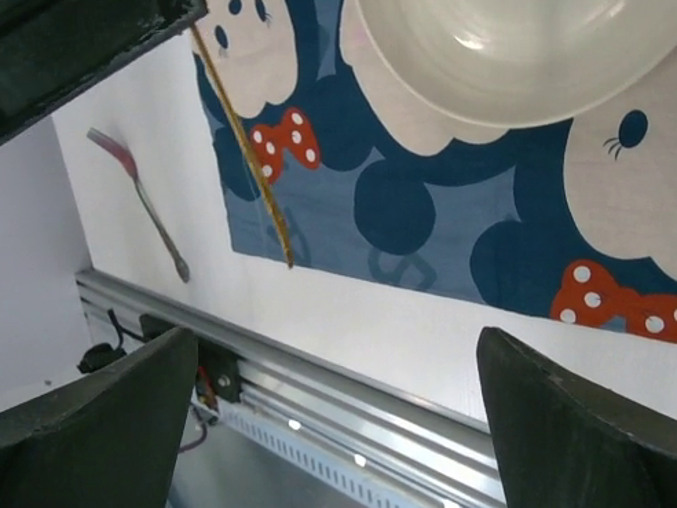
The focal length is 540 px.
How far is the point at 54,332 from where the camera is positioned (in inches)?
35.38

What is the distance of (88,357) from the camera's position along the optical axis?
23.39 inches

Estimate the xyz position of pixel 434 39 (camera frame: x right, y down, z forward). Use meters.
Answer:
(0.056, -0.127, 0.318)

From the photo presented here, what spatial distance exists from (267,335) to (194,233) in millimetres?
137

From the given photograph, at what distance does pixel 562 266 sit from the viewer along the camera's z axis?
1.045 feet

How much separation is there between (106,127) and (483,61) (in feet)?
1.602

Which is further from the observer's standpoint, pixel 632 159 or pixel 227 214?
pixel 227 214

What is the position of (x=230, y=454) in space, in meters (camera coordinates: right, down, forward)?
(-0.143, 0.265, 0.709)

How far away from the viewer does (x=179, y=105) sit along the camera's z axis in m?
0.524

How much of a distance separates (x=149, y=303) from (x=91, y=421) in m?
0.659

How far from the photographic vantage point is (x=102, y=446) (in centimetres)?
9.0

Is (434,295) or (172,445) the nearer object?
(172,445)

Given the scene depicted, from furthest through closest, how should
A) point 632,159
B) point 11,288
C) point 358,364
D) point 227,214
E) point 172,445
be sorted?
1. point 11,288
2. point 227,214
3. point 358,364
4. point 632,159
5. point 172,445

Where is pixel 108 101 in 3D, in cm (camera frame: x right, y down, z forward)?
(-26.0, -17.2, 61.3)

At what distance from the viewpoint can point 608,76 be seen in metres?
0.255

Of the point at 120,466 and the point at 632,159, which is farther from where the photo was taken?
the point at 632,159

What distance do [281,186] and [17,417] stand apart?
0.387 metres

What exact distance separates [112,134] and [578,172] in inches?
20.84

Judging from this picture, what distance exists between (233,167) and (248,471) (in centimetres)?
40.7

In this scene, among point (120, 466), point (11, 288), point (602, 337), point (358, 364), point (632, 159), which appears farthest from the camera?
point (11, 288)

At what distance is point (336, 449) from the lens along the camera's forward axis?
54.1 centimetres

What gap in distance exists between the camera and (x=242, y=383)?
2.032 feet

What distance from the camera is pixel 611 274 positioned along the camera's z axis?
30.1 centimetres
